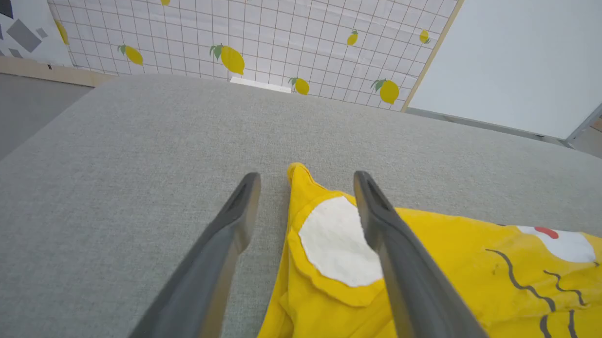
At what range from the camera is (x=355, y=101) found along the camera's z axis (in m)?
0.937

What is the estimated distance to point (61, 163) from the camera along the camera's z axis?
210 mm

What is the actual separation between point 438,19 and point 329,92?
16.45 inches

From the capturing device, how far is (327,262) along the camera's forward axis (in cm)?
15.6

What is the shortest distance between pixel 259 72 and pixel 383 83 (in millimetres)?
461

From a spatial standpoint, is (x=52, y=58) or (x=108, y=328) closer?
(x=108, y=328)

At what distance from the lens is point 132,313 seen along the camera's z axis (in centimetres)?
14.0

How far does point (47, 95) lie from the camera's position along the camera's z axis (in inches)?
31.40

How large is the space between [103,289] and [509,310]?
0.273 metres

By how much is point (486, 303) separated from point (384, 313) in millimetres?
88

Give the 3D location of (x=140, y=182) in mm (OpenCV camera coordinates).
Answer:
(-142, 12, 206)

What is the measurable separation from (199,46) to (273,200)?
0.788 metres

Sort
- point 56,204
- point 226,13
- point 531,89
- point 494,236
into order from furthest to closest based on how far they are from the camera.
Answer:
point 531,89 > point 226,13 > point 494,236 > point 56,204

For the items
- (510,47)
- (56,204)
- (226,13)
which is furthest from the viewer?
(510,47)

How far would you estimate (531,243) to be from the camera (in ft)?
0.686

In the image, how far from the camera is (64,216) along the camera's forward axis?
173 mm

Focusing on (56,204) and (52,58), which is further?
(52,58)

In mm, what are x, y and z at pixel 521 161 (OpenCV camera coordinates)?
(353, -12, 372)

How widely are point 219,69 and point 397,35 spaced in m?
0.623

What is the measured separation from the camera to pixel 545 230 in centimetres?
23.2

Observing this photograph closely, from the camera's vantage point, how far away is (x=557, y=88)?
1.106 m

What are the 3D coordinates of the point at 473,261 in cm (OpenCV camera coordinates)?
(13.8, 7.5, 19.0)

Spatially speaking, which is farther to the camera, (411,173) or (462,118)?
(462,118)
